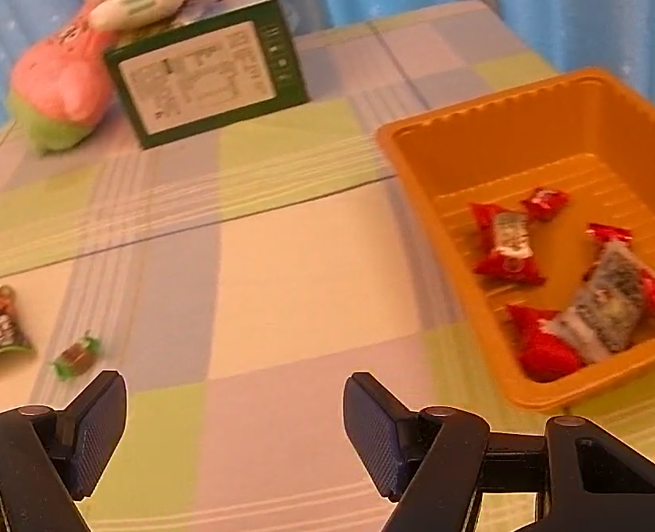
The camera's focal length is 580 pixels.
Need depth of the point at (258, 352) from the camera. (Unit: mm) Answer in JSON. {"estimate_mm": 402}
farther from camera: the point at (223, 139) or the red-wrapped sweets located at (506, 242)? Answer in JSON. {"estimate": "point at (223, 139)"}
The orange tray located at (466, 163) and the point at (223, 139): distance (mm)? Answer in JSON. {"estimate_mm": 284}
Please tell me the depth of the point at (130, 367) as seen from the camera. (Unit: mm) Answer in JSON. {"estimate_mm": 413}
In this picture, how far from the camera is the orange tray located at (466, 163) (mm)? Answer in JSON. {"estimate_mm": 467}
